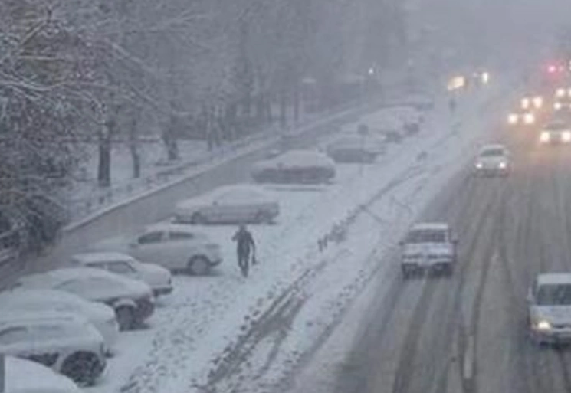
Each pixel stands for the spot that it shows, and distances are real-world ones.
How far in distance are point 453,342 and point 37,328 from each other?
22.9 ft

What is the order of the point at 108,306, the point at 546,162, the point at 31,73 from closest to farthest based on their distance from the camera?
the point at 31,73, the point at 108,306, the point at 546,162

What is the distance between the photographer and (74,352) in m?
23.2

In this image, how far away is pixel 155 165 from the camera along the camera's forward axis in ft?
179

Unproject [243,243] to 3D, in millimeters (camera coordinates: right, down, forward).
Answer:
(-910, 1026, 34170)

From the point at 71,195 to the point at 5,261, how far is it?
8898mm

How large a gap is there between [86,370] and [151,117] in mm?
26644

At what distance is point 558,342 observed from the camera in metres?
25.6

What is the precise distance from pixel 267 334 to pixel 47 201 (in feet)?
20.1

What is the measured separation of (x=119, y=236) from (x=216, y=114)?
79.4 feet

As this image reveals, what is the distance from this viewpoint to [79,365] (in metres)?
23.2

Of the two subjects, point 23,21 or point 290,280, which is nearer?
point 23,21

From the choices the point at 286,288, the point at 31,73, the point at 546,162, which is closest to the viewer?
the point at 31,73

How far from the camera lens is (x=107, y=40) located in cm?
3085

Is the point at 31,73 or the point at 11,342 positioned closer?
the point at 31,73

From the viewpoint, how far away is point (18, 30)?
19.4 m

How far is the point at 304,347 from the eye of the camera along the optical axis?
26.0 m

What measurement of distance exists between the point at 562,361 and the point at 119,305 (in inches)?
315

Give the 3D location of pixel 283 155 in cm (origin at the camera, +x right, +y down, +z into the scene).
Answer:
(-6, -146, 5704)

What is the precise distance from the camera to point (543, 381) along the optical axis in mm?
23070

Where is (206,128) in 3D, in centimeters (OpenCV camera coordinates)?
(-316, -273, 6339)

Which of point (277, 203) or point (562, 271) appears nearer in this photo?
point (562, 271)

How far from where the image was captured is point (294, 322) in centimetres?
2847
